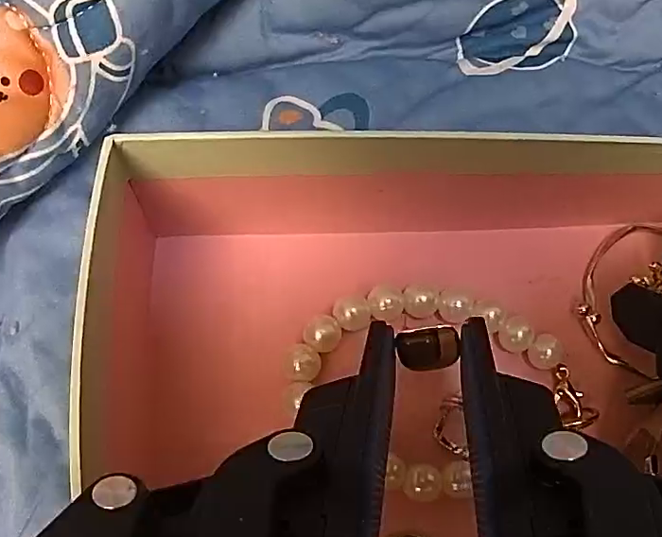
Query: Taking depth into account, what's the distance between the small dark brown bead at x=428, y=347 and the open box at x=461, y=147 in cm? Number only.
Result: 4.5
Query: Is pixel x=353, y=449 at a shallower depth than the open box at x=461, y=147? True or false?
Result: true
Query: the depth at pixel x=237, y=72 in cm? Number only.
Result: 18.4
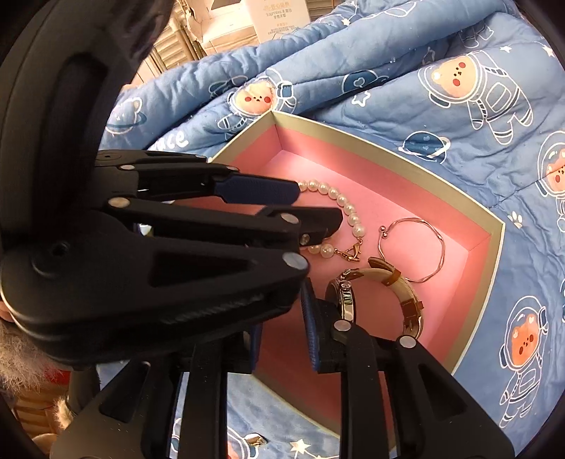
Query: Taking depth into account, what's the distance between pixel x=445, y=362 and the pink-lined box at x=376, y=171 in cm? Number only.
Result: 13.4
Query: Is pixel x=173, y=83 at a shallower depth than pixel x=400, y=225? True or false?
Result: false
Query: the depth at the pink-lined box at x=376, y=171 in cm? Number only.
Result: 14.4
